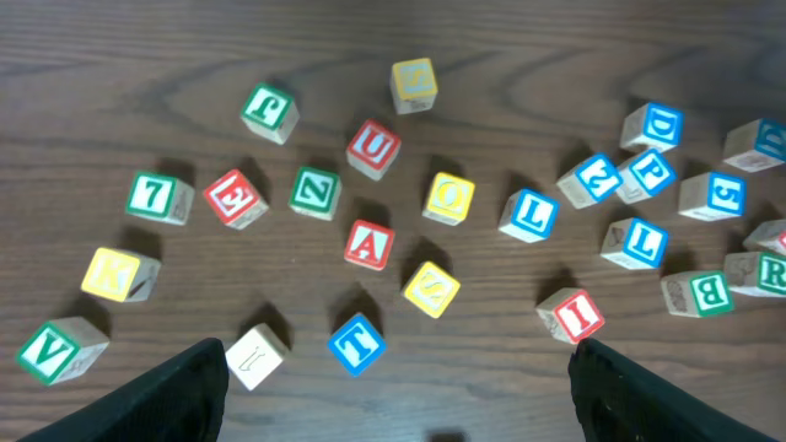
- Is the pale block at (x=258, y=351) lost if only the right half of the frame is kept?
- Yes
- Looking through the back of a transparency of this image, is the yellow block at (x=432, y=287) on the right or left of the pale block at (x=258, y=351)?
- Left
